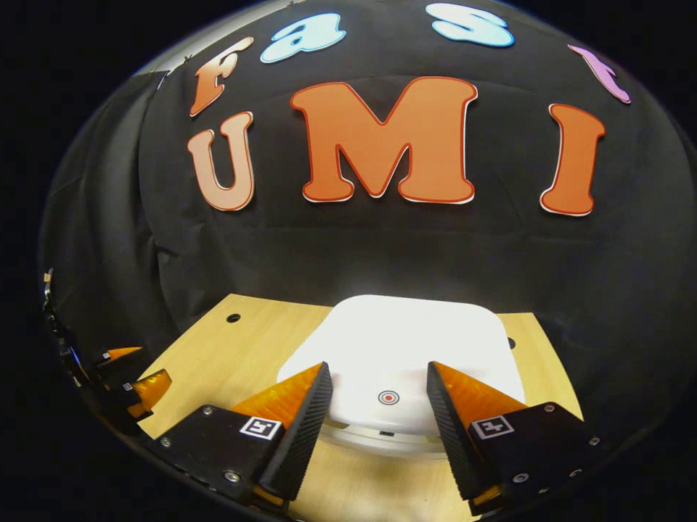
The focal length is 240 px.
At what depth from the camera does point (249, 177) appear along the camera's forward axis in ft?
1.546

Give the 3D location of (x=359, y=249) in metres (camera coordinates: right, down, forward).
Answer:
(0.024, -0.030, 0.503)

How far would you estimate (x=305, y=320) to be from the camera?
62.4 centimetres

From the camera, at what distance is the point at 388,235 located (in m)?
0.463

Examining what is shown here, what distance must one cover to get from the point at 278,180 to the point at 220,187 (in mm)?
198

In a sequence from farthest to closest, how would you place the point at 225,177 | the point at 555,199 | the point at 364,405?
the point at 225,177, the point at 555,199, the point at 364,405

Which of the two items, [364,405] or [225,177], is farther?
[225,177]

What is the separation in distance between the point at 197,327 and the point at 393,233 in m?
0.681

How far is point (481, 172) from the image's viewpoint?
0.335 metres

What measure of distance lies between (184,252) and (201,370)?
1.393 feet

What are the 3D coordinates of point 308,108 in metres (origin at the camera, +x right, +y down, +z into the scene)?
(-0.086, -0.320, 0.339)

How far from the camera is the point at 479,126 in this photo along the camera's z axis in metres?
0.285

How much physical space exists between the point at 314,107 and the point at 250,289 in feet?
2.085

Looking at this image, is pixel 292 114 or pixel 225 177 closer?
pixel 292 114

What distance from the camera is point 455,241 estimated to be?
1.406ft

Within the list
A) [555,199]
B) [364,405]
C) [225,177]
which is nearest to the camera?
[364,405]

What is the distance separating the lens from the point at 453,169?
1.115 feet

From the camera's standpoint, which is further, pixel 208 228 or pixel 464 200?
pixel 208 228

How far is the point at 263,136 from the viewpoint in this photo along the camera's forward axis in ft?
1.315

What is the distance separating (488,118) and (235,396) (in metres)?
0.790

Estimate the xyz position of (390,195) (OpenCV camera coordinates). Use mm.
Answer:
(75, -138, 408)

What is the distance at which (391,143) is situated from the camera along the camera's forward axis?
13.48 inches

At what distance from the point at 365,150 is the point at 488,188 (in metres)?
0.236
